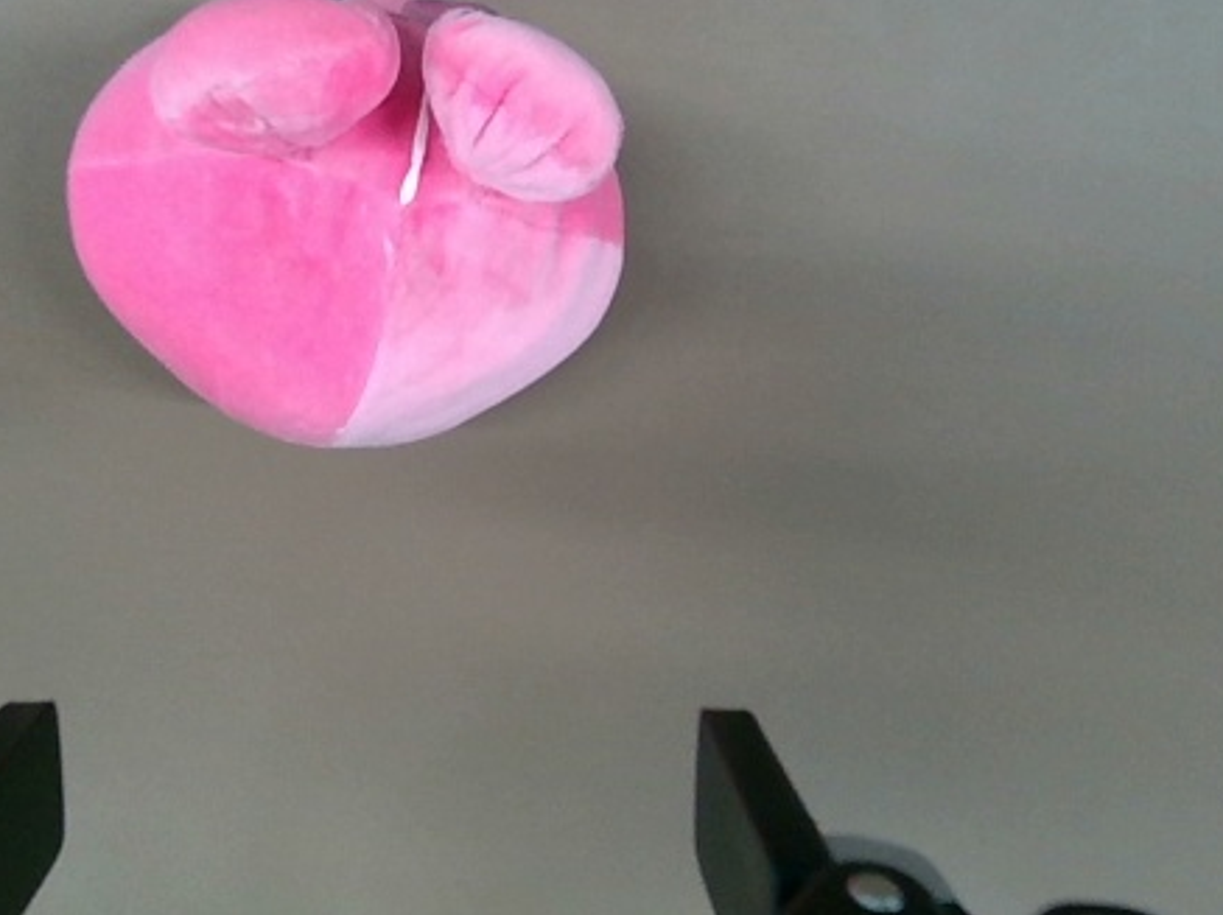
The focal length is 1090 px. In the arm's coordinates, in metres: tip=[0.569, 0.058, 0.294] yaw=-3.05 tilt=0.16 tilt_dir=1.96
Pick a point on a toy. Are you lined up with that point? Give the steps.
Toy: at (348, 205)
Spot straight below the gripper: (394, 401)
Offset right in the picture: about -0.011 m
Offset up in the picture: about 0.060 m
Picture right, in the arm's axes = (cos(yaw), sin(yaw)) = (cos(-3.05), sin(-3.05)) = (-0.996, -0.091)
Picture up, in the arm's axes = (-sin(yaw), cos(yaw)) = (0.091, -0.996)
Move = offset right * picture right + offset up * picture up = -0.011 * (-0.996, -0.091) + 0.060 * (0.091, -0.996) = (0.016, -0.059) m
New position = tip + move = (0.569, 0.058) + (0.016, -0.059) = (0.585, -0.001) m
Length of the move = sqrt(0.016^2 + (-0.059)^2) = 0.061 m
Lined up (within 0.02 m)? 0.061 >= 0.02, so no
